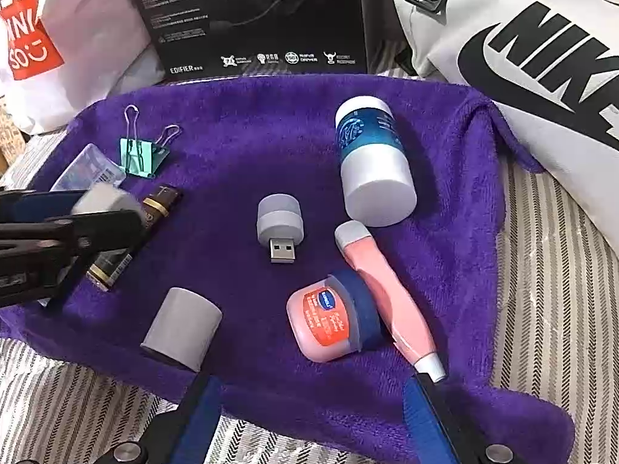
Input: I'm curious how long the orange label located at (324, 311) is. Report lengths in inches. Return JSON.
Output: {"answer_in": 0.9}
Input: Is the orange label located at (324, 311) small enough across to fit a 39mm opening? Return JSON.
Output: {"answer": true}
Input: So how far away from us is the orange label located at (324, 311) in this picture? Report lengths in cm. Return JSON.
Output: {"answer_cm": 15.3}
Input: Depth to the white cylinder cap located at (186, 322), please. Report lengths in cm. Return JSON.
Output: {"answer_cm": 15.8}
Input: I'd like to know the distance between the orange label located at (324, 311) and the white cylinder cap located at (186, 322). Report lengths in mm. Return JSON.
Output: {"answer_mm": 61}
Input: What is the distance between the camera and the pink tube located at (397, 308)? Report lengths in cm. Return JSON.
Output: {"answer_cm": 15.5}
